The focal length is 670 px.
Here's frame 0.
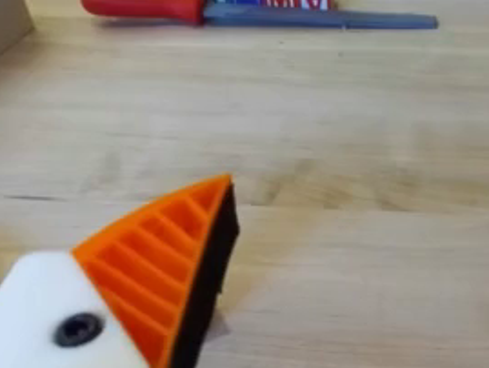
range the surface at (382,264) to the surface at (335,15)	278mm
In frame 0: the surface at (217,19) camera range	592mm
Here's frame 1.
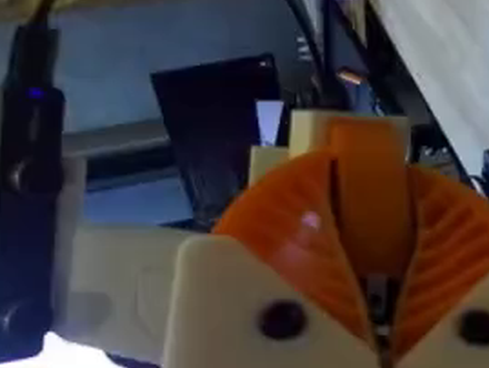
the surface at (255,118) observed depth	1905mm
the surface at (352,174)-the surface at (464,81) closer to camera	the surface at (352,174)
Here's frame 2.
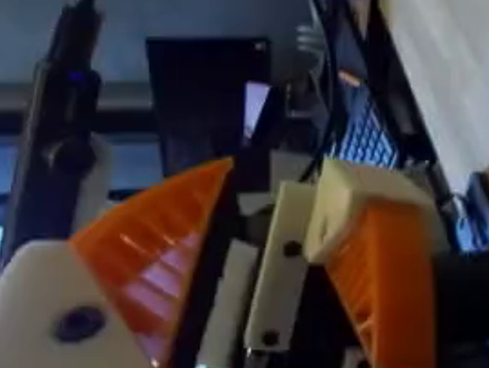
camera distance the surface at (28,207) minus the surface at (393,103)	-458mm
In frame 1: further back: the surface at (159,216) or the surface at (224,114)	the surface at (159,216)
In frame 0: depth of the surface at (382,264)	368mm
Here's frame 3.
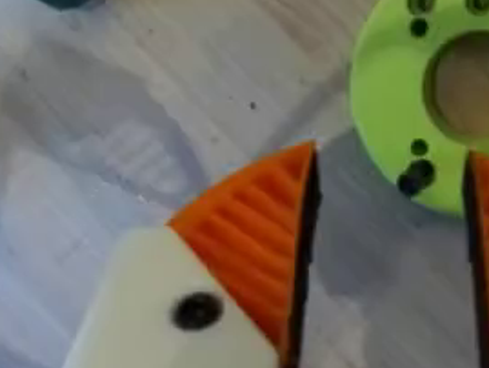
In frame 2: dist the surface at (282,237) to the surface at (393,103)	558mm
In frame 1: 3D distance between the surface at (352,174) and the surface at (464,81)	380mm
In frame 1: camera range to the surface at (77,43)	3048mm
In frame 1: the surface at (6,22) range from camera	3002mm
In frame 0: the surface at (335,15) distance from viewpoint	569mm
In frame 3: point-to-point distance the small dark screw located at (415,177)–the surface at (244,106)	76mm
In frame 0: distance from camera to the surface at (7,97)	540mm
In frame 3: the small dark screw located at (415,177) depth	217mm
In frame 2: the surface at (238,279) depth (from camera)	322mm
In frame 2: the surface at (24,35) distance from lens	3131mm
